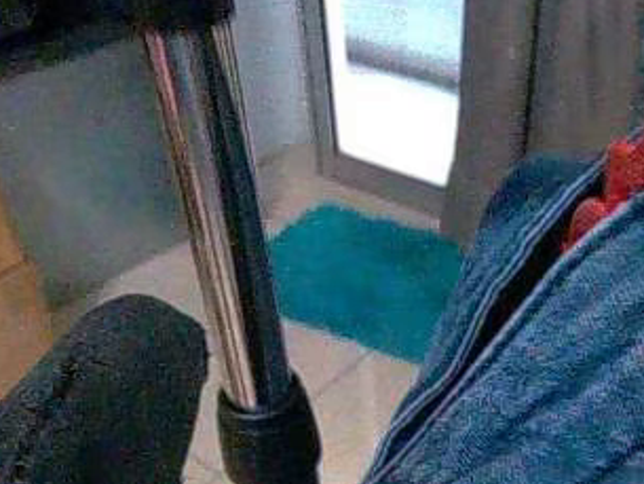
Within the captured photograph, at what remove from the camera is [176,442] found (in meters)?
0.090

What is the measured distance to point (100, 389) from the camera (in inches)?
3.14

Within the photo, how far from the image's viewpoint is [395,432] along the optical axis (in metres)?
0.168

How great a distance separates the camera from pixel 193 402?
0.321ft

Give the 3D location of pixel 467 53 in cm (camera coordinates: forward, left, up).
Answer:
(115.3, -20.0, 25.6)

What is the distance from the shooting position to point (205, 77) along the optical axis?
0.222 meters

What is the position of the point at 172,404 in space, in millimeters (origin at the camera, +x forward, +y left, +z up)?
(90, 15, -17)

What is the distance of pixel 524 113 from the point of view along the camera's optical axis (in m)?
1.138

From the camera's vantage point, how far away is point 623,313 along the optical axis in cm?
13.6

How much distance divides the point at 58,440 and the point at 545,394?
9.4cm

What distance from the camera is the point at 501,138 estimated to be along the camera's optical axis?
45.58 inches

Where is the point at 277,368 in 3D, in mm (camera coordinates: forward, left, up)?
(277, 14, -41)

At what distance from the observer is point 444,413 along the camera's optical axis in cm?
15.5
